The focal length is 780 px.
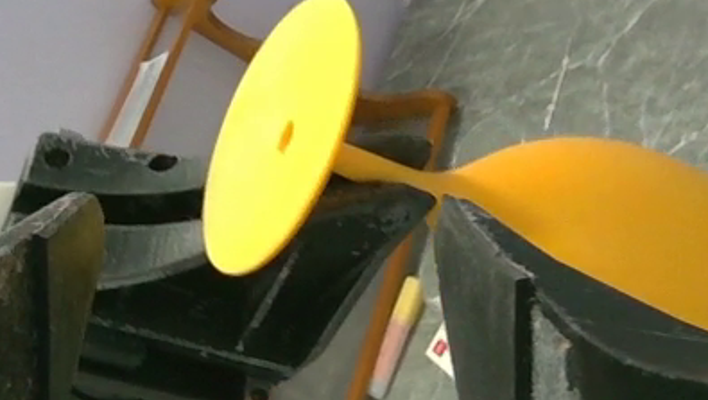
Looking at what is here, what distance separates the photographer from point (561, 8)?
2.591ft

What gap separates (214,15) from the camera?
0.810 meters

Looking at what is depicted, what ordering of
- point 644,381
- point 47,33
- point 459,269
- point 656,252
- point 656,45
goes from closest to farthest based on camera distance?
point 644,381 → point 459,269 → point 656,252 → point 656,45 → point 47,33

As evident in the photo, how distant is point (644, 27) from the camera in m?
0.703

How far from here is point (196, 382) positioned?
0.245m

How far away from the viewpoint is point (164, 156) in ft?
0.782

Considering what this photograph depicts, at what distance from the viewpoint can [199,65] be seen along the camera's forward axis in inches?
33.15

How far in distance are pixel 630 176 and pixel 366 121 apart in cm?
71.2

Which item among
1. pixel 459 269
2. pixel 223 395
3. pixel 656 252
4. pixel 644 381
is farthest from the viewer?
pixel 223 395

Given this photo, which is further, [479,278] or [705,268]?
[705,268]

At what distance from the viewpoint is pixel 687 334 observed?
85mm

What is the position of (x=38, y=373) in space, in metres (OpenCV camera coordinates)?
(-0.046, 0.025, 0.113)

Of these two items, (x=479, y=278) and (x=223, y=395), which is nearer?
(x=479, y=278)

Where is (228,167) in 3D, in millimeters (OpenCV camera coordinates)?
(-35, -9, 215)

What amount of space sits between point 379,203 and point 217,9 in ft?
2.353

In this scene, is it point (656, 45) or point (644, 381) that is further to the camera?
point (656, 45)

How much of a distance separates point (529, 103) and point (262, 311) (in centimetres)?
58.5

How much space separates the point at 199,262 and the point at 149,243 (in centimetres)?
1.6

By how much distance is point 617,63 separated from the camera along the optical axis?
0.708 m

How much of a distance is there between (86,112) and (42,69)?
0.062 m

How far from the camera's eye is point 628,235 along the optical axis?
0.720 ft

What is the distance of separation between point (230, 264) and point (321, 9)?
67 millimetres

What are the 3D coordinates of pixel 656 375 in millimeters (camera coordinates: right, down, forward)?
(24, 14, 64)
